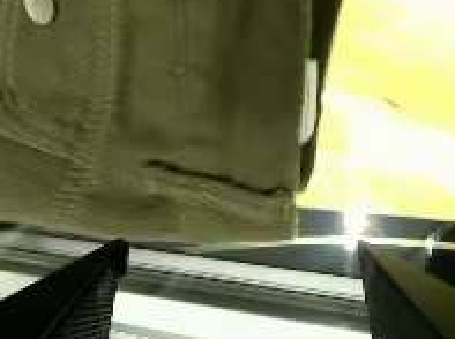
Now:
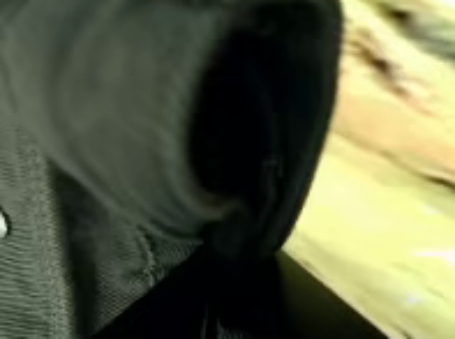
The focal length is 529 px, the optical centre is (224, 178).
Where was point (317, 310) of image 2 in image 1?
on the gripper
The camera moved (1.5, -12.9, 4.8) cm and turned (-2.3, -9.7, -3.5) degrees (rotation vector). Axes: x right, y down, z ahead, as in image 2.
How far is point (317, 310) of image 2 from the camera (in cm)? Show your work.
In image 1: it moves with the camera, so can't triangulate
Depth by eye ≈ 14.3 cm
